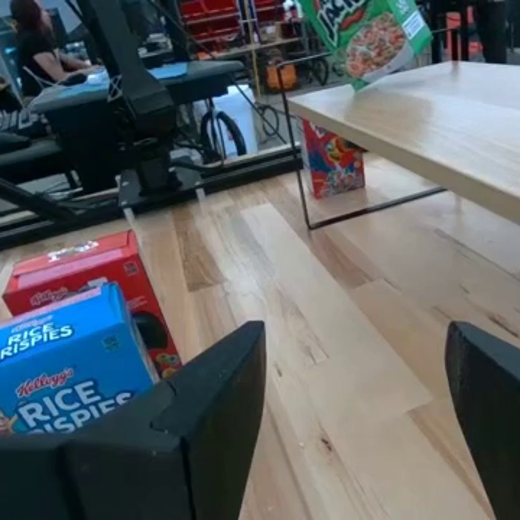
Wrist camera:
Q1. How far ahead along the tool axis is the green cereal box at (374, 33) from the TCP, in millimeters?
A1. Approximately 386 mm

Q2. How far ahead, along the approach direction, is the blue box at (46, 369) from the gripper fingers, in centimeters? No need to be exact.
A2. Approximately 8 cm

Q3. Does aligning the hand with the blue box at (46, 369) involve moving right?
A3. No

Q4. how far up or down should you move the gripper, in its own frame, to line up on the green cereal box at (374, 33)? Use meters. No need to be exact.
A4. 0.11 m up

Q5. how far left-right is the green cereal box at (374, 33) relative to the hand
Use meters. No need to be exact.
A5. 0.04 m right

